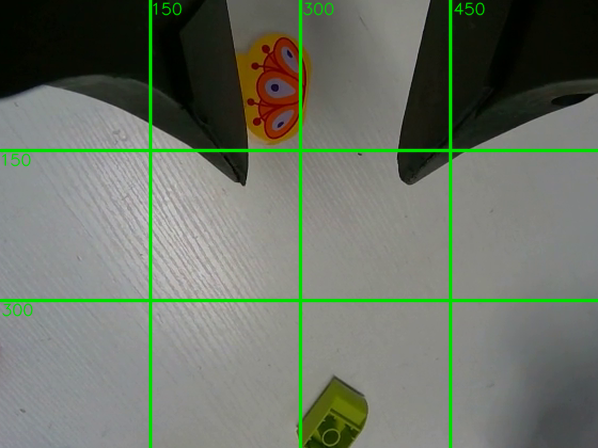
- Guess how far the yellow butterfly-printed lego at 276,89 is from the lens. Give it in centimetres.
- Estimated at 24.6 cm.
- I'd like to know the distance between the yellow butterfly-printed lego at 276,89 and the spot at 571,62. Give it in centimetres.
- The distance is about 20.9 cm.
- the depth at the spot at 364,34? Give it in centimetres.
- 28.4 cm from the camera.
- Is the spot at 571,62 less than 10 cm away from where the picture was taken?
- Yes.
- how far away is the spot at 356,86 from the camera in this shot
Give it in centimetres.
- Looks like 28.8 cm.
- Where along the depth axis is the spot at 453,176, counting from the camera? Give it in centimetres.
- Roughly 31.0 cm.
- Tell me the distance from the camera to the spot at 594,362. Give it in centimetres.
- The depth is 36.0 cm.
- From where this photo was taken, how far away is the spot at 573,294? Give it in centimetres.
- Close to 34.6 cm.
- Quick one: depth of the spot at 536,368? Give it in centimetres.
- I'd estimate 34.8 cm.
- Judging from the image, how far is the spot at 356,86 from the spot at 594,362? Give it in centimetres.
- ~31.7 cm
